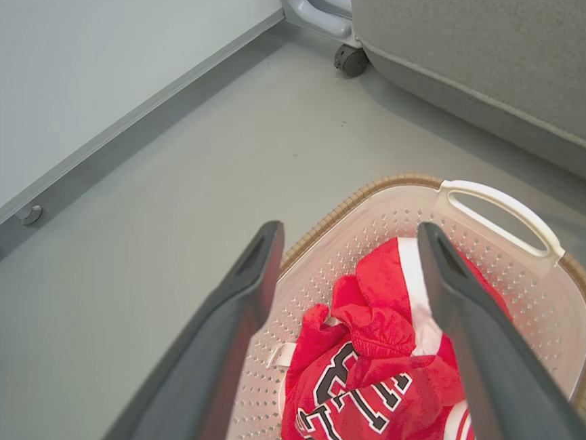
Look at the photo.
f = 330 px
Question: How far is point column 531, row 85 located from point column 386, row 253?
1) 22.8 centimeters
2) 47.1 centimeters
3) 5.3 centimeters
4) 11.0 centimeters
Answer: 1

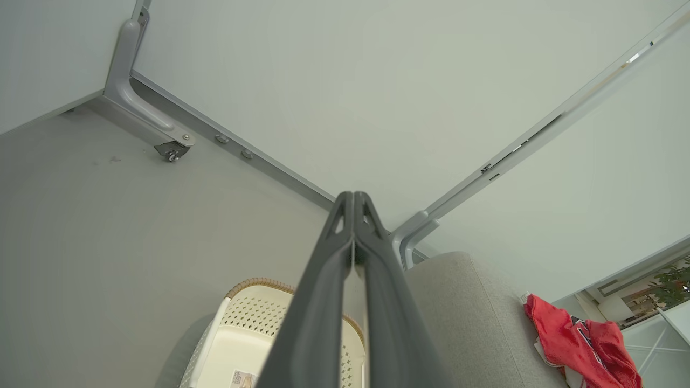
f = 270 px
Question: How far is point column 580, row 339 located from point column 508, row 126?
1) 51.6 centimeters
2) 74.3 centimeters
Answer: 1

